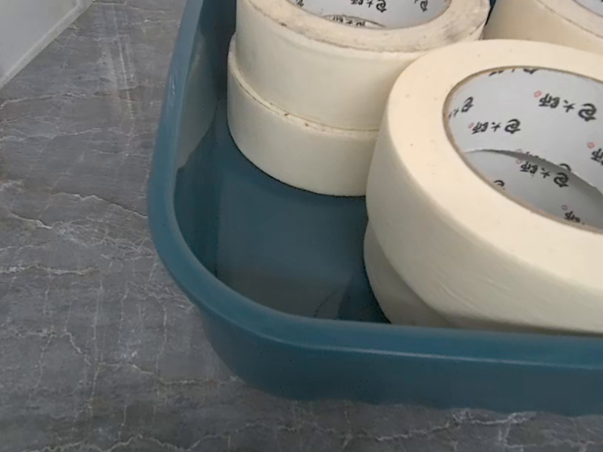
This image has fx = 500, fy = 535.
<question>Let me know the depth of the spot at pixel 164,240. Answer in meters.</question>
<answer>0.134 m</answer>
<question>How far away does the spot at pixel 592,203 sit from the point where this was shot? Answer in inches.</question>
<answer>8.3 in</answer>
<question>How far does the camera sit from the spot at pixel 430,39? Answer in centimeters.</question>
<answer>20.5 cm</answer>
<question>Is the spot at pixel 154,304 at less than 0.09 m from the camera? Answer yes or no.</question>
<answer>no</answer>
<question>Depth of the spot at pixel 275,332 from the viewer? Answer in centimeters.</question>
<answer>12.4 cm</answer>
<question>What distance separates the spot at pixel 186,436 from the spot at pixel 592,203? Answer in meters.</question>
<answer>0.178 m</answer>
